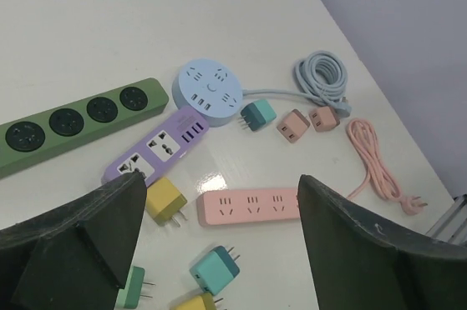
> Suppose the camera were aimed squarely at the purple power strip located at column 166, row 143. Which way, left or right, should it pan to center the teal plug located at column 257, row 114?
right
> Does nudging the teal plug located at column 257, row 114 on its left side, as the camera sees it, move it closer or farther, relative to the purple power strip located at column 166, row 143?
farther
